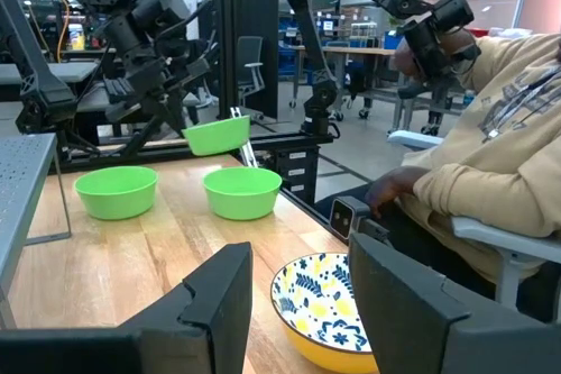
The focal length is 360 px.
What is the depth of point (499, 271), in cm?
56.8
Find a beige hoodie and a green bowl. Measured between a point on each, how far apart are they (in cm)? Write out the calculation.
Beige hoodie: pixel (531, 181), depth ≈ 49.3 cm
Green bowl: pixel (256, 180), depth ≈ 59.1 cm
Offset across the image ≈ 37.9 cm
Depth offset = 59.1 - 49.3 = 9.8 cm
Distance = √(offset across the image² + depth offset²) = √(37.9² + 9.8²) = 39.1 cm
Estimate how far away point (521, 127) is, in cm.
56.2
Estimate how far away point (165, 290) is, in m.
0.38
